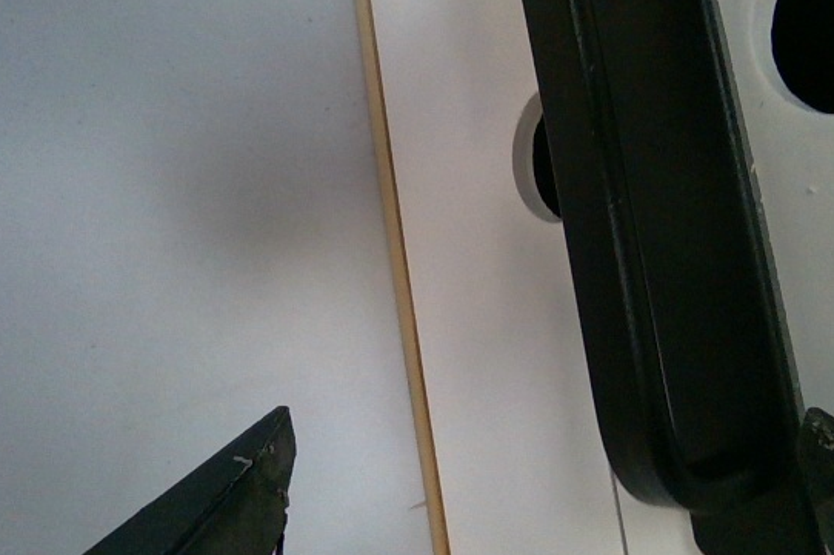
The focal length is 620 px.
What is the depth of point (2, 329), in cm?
18.8
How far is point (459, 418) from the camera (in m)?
0.227
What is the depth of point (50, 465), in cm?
18.9
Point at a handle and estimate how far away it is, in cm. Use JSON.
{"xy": [685, 342], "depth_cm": 11.3}
